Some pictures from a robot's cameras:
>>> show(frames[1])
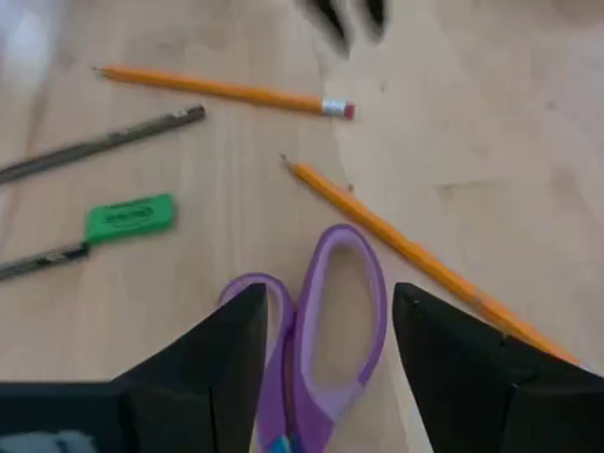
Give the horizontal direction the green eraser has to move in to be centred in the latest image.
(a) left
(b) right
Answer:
(b)
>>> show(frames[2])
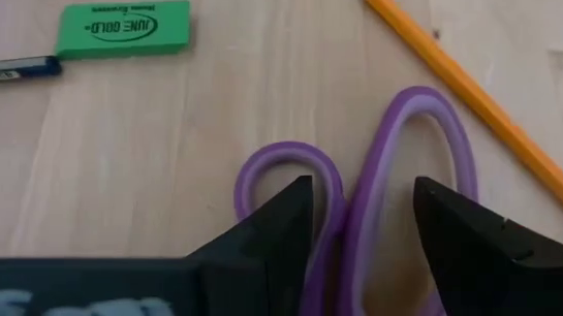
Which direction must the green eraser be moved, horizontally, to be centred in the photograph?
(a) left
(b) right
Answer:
(b)
